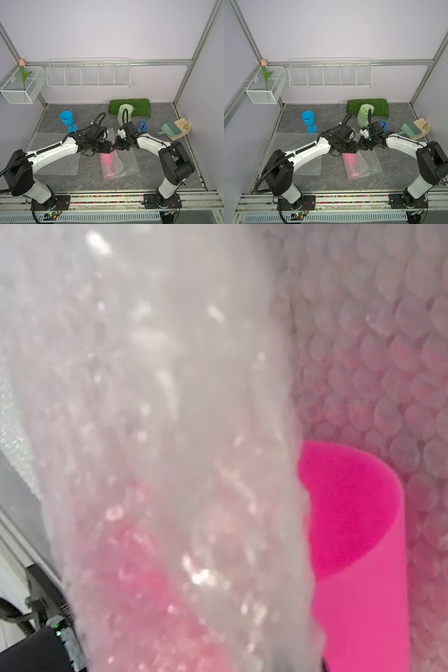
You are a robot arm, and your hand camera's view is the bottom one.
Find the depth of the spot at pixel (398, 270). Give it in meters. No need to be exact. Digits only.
0.13
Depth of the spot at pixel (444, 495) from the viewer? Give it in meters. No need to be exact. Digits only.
0.14
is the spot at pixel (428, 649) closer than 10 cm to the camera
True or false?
False.
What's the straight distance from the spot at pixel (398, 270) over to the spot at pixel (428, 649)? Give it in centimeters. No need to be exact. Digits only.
11
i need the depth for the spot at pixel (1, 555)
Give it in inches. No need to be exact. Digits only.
26
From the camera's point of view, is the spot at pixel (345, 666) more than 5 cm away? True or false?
True.
